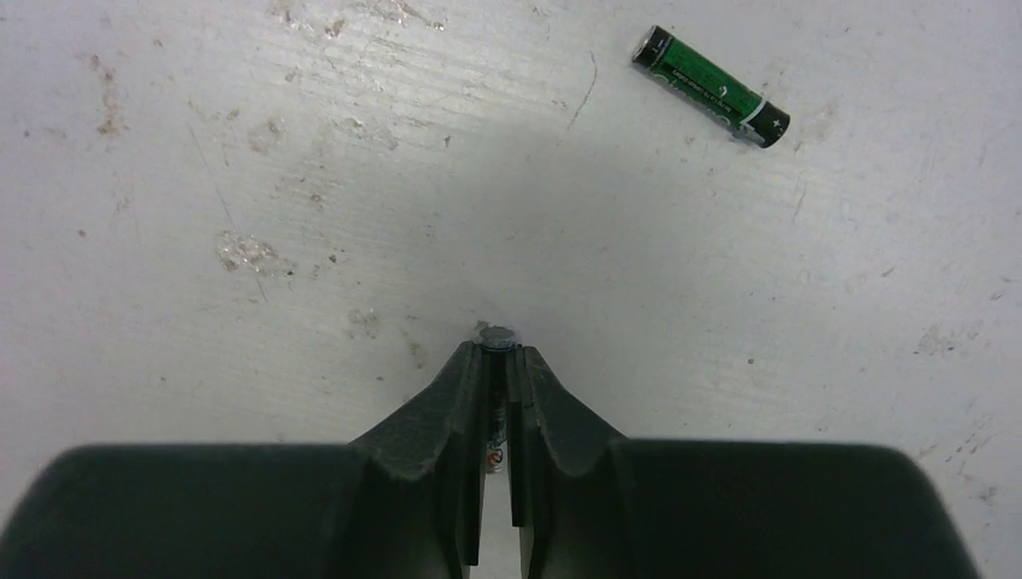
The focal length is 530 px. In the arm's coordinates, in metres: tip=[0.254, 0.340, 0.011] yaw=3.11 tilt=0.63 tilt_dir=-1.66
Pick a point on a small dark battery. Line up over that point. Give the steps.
Small dark battery: at (665, 54)
Going straight down, the gripper lands at: (496, 352)
Gap right in the picture: about 0.042 m
Gap up in the picture: about 0.079 m
Picture right, in the arm's axes = (cos(yaw), sin(yaw)) = (cos(3.11), sin(3.11)) = (-1.000, 0.032)
Picture up, in the arm's axes = (-sin(yaw), cos(yaw)) = (-0.032, -1.000)
Move = gap right * picture right + gap up * picture up = 0.042 * (-1.000, 0.032) + 0.079 * (-0.032, -1.000) = (-0.045, -0.078) m
New position = tip + move = (0.254, 0.340) + (-0.045, -0.078) = (0.209, 0.262) m
Length of the move = sqrt((-0.045)^2 + (-0.078)^2) = 0.090 m
Already lined up (within 0.02 m)? 0.090 >= 0.02, so no
